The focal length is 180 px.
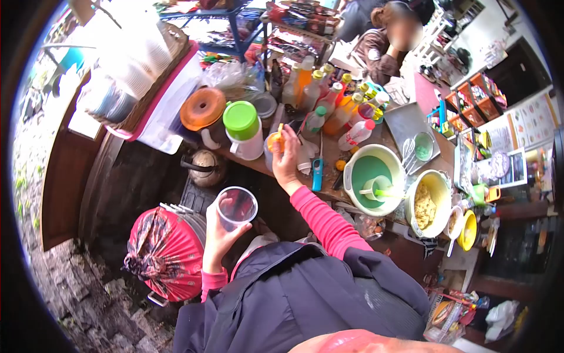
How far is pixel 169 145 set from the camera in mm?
608

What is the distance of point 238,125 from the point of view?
0.410 m

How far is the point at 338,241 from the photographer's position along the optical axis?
38.4 centimetres

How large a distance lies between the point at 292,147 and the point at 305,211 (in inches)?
6.55

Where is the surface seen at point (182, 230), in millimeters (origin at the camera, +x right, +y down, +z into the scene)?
(-366, 204, 515)

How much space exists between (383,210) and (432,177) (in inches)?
13.83

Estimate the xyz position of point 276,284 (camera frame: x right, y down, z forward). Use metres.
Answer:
(-0.019, 0.170, 0.234)

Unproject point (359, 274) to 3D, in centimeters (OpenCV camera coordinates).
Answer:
(10.1, 14.9, 21.5)

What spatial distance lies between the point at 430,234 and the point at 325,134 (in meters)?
0.664

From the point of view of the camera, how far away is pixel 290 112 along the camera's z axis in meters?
0.668

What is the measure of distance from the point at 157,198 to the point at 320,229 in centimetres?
111.9

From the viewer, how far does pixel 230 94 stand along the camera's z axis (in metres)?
0.509

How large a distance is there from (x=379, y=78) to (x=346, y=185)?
55.9cm

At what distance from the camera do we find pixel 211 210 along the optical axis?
378 mm

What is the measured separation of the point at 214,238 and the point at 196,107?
35.5 centimetres

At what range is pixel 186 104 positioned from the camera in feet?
1.436

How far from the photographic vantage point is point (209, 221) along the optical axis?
37.1cm

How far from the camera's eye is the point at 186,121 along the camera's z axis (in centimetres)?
43.1
